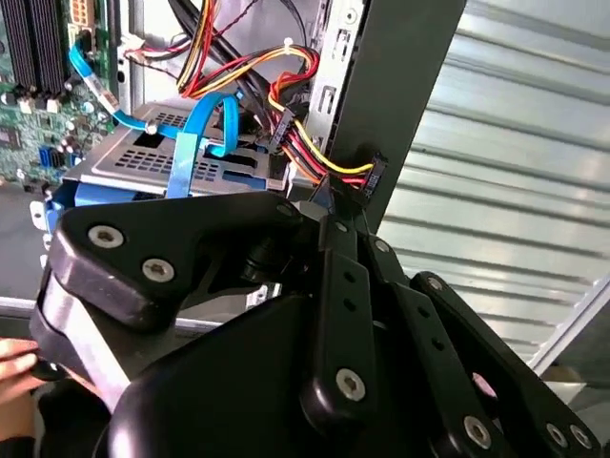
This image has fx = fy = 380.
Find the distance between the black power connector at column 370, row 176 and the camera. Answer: It's roughly 162mm from the lens.
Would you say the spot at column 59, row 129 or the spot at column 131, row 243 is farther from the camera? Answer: I'd go with the spot at column 59, row 129.
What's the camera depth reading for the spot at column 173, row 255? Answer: About 78mm.
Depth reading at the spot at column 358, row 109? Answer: Maybe 161mm.
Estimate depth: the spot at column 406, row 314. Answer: I'd say 92mm.
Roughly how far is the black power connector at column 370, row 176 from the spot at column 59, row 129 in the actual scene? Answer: Roughly 282mm in a straight line.
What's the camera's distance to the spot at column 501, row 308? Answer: Roughly 485mm.
